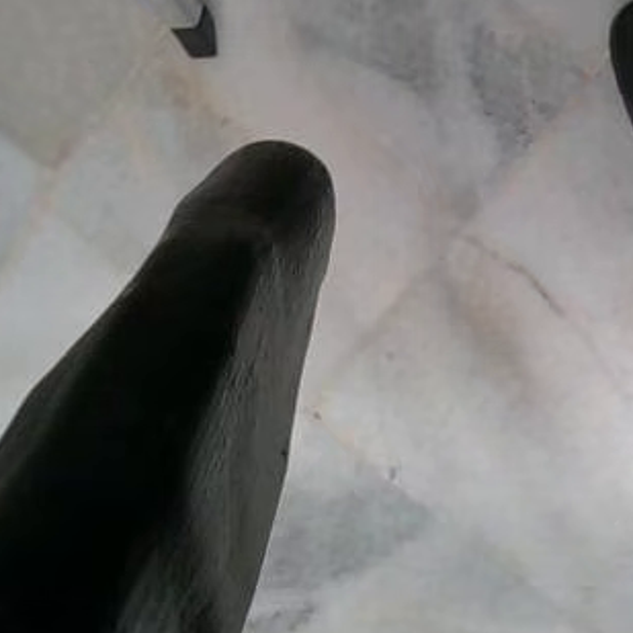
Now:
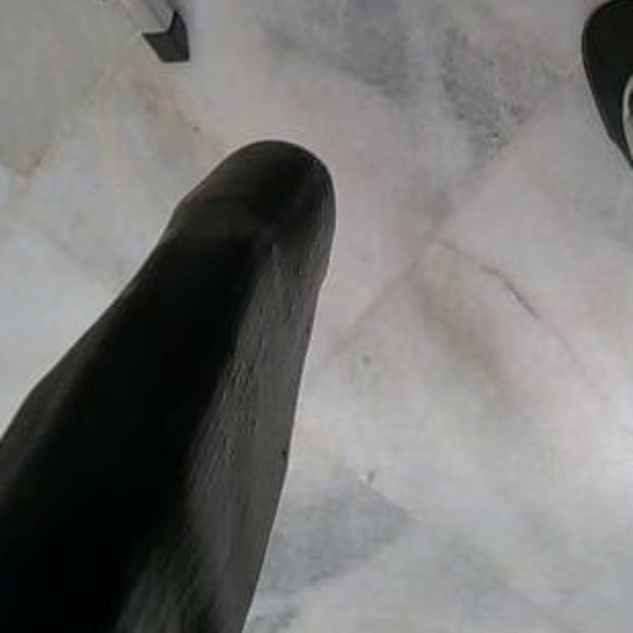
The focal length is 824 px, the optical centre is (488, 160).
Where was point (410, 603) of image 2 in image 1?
[430, 600]
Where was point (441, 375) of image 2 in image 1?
[464, 372]
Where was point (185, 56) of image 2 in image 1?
[213, 50]
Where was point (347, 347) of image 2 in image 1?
[370, 342]
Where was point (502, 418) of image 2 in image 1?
[525, 416]
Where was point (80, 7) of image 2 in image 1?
[109, 0]
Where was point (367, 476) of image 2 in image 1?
[389, 472]
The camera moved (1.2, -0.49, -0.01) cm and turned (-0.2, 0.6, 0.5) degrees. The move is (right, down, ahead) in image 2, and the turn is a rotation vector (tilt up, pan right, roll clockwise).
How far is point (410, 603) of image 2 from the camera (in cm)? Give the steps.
Match in image 1: (430, 600)
Lens distortion: small
Corrected for the turn = (430, 600) rotated by (0.2, -0.6, -0.5) degrees = (425, 597)
Parallax in x = 425 − 410 = 15 px
Pixels from centre = 425 − 488 = -63 px
Depth = (focal length × move right − pixels from centre × move ahead) / parallax = (824 × 1.2 − (-63) × (-0.01)) / 15 = (988.8 − 0.63) / 15 = 988.17 / 15 = 65.9 cm
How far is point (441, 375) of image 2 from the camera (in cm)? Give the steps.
Match in image 1: (464, 372)
Lens distortion: small
Corrected for the turn = (464, 372) rotated by (0.2, -0.6, -0.5) degrees = (457, 369)
Parallax in x = 457 − 441 = 16 px
Pixels from centre = 457 − 488 = -31 px
Depth = (focal length × move right − pixels from centre × move ahead) / parallax = (824 × 1.2 − (-31) × (-0.01)) / 16 = (988.8 − 0.31) / 16 = 988.49 / 16 = 61.8 cm
